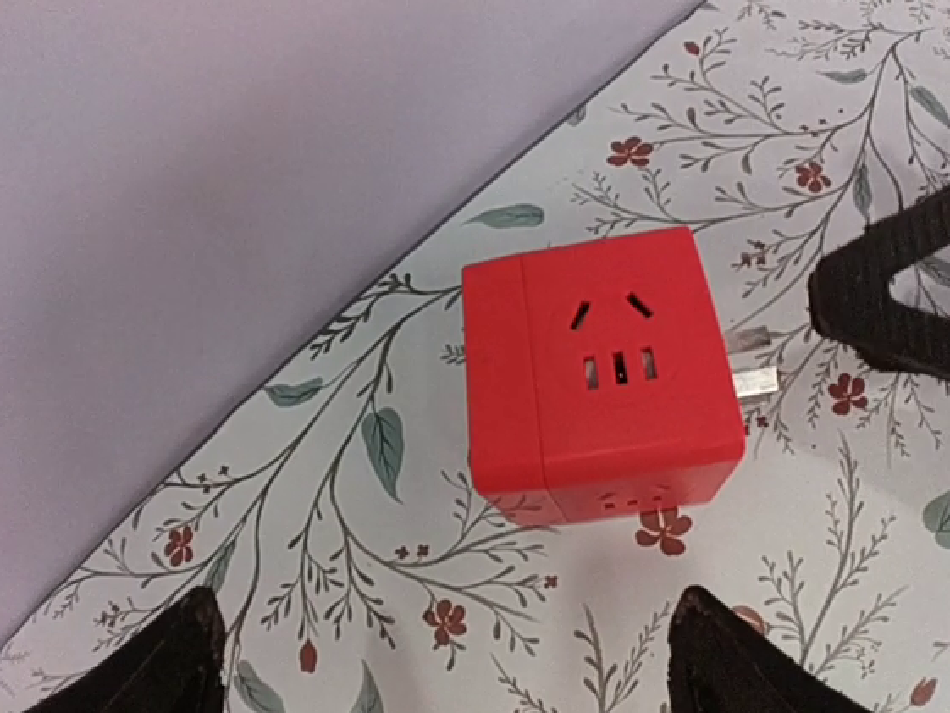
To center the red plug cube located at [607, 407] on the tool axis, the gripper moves 1in right and 1in up.
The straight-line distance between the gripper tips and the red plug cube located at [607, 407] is 2in.
